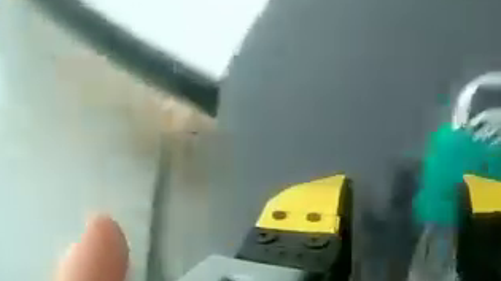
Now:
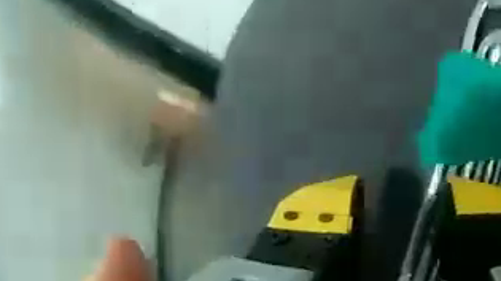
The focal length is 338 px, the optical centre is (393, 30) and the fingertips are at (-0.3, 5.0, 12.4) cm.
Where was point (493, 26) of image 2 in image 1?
[485, 105]
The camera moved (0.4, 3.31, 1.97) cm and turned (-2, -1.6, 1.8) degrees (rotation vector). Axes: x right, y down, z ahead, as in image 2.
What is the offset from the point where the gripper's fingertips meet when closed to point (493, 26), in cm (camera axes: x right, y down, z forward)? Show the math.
Match in image 1: (485, 105)
Lens distortion: small
With the camera's turn undone = (485, 105) rotated by (2, 1.6, -1.8) degrees = (497, 90)
Disparity in y = 90 - 26 = 64 px
Pixels from centre = 90 - 30 = 60 px
Depth = (focal length * move down - pixels from centre * move ahead) / disparity = (338 * 3.31 - 60 * 1.97) / 64 = (1118.78 - 118.2) / 64 = 1000.58 / 64 = 15.6 cm
Right of the camera ≈ 4.8 cm
Down from the camera ≈ -0.2 cm
Offset = (right, down, depth) - fingertips = (4.8, -0.2, 15.6) - (-0.3, 5.0, 12.4) = (5.1, -5.2, 3.2) cm
Between the fingers? no
